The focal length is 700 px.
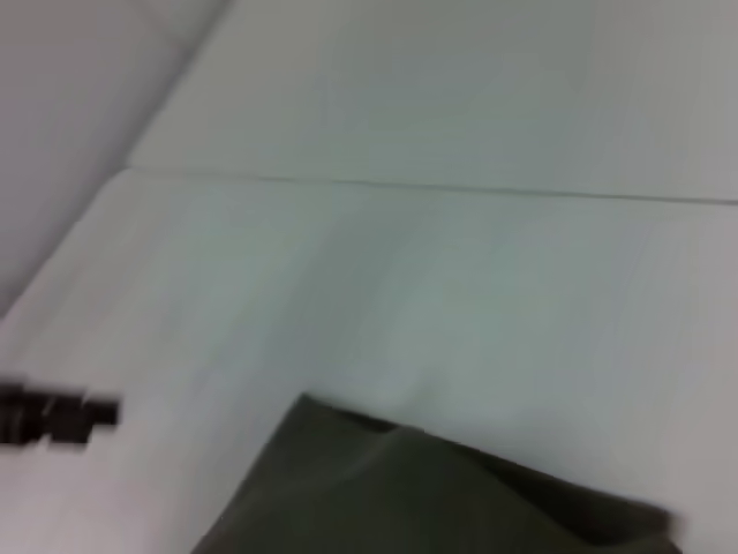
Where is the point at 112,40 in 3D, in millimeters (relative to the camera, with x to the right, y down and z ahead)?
(-324, -293, 868)

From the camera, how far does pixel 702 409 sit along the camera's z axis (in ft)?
1.135

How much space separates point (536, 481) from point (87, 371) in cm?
45.4

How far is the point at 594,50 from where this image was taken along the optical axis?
1.784 ft

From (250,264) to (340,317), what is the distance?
0.136 meters

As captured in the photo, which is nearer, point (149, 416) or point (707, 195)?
point (707, 195)

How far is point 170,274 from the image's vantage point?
0.679m

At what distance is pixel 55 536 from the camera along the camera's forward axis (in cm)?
53.6

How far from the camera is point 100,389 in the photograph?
0.624 meters

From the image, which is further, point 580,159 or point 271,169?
point 271,169

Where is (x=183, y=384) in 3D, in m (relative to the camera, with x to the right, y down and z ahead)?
(-0.155, 0.085, 0.567)

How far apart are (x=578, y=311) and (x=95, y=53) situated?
0.699 meters

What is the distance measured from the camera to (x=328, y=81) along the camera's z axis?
0.737 m

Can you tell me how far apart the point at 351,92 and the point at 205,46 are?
36.5 cm

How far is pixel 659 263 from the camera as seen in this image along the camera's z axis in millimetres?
406

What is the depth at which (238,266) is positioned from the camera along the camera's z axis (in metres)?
0.628

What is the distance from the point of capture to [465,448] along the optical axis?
0.398m

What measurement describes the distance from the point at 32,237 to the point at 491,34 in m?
0.576

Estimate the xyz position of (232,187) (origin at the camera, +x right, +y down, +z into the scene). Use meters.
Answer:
(-0.146, -0.094, 0.713)

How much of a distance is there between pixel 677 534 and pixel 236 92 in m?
0.686

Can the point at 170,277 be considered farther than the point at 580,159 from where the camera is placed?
Yes

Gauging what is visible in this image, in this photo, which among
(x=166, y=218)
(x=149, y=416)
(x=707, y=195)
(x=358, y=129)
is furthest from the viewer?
(x=166, y=218)

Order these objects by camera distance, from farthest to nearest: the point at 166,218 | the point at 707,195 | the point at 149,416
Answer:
1. the point at 166,218
2. the point at 149,416
3. the point at 707,195
